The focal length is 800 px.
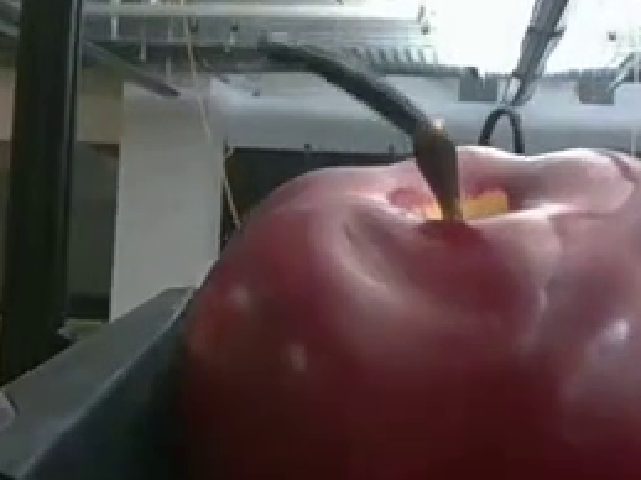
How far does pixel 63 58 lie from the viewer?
628mm

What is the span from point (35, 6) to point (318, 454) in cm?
63.7

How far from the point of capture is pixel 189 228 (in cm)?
531.1

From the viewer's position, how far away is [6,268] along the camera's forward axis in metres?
0.599

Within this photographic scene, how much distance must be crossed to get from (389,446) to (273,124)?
527.2 cm

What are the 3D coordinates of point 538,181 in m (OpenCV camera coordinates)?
(0.025, -0.007, 0.089)

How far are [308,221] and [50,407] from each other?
1.17 inches

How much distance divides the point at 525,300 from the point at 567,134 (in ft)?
17.624

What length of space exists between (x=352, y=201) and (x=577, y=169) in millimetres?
27

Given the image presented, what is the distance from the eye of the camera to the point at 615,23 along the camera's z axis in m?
4.743

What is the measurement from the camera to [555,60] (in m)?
5.085

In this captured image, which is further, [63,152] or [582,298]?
[63,152]

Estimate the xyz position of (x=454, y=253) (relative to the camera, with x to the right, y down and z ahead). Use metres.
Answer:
(0.013, 0.001, 0.076)

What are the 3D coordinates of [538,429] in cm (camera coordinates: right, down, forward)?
(1.9, 1.7, 7.1)

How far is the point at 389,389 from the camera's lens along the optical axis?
73 millimetres

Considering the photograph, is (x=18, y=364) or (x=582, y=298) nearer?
(x=582, y=298)

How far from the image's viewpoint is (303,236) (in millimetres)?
82

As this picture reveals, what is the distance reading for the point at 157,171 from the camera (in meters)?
5.404

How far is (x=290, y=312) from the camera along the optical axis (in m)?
0.078
